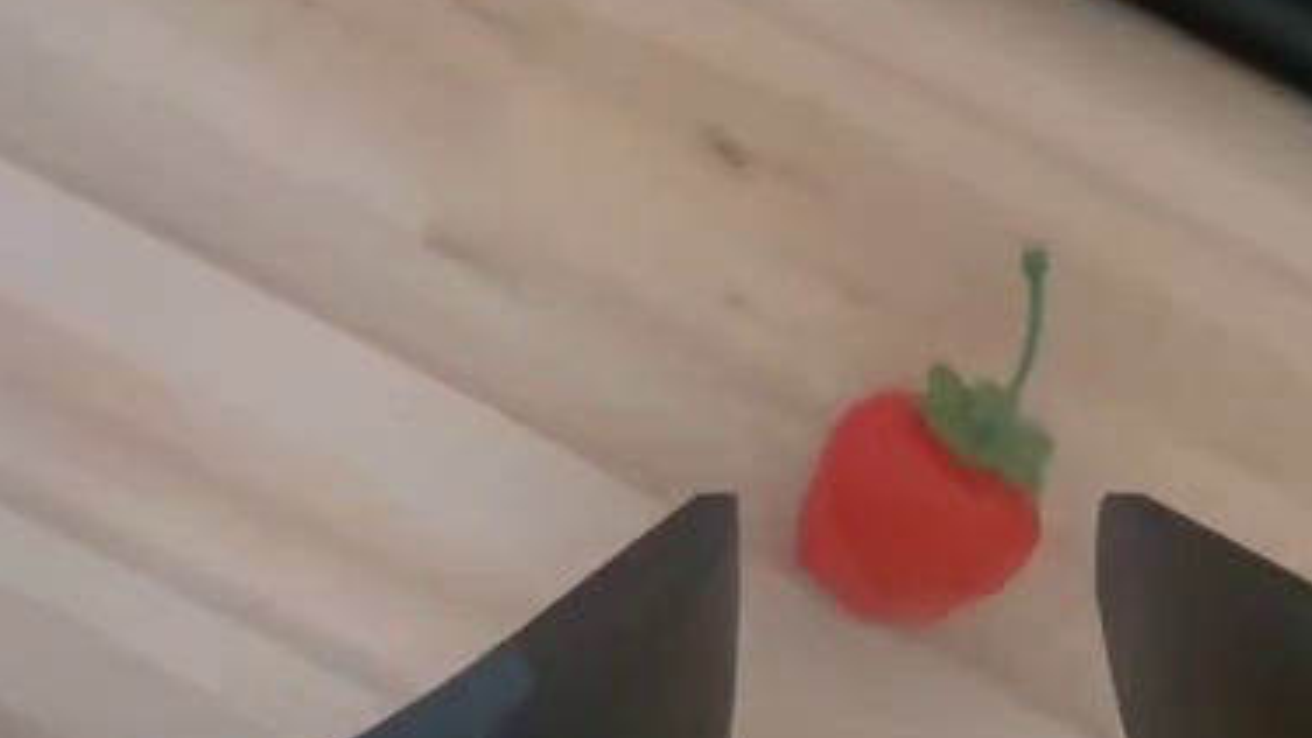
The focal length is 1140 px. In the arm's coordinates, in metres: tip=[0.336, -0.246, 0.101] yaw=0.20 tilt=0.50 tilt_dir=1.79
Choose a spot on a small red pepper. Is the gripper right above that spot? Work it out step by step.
Small red pepper: at (918, 522)
Going straight down, the gripper lands at: (896, 513)
Error right in the image ~ 0.004 m
Error up in the image ~ -0.002 m
Image right, in the arm's axes = (cos(yaw), sin(yaw)) = (cos(0.20), sin(0.20)) = (0.980, 0.199)
Image up, in the arm's axes = (-sin(yaw), cos(yaw)) = (-0.199, 0.980)
Move = error right * image right + error up * image up = 0.004 * (0.980, 0.199) + (-0.002) * (-0.199, 0.980) = (0.004, -0.001) m
Goal = tip + move = (0.336, -0.246) + (0.004, -0.001) = (0.340, -0.247) m
Distance to move = sqrt(0.004**2 + (-0.001)**2) = 0.004 m
Lined up (within 0.02 m)? 0.004 < 0.02, so yes
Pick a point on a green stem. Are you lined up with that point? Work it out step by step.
Green stem: at (1033, 257)
Going straight down, the gripper lands at: (896, 513)
Error right in the image ~ 0.028 m
Error up in the image ~ 0.049 m
Image right, in the arm's axes = (cos(yaw), sin(yaw)) = (cos(0.20), sin(0.20)) = (0.980, 0.199)
Image up, in the arm's axes = (-sin(yaw), cos(yaw)) = (-0.199, 0.980)
Move = error right * image right + error up * image up = 0.028 * (0.980, 0.199) + 0.049 * (-0.199, 0.980) = (0.018, 0.054) m
Goal = tip + move = (0.336, -0.246) + (0.018, 0.054) = (0.354, -0.192) m
Distance to move = sqrt(0.018**2 + 0.054**2) = 0.057 m
Lined up (within 0.02 m)? 0.057 >= 0.02, so no
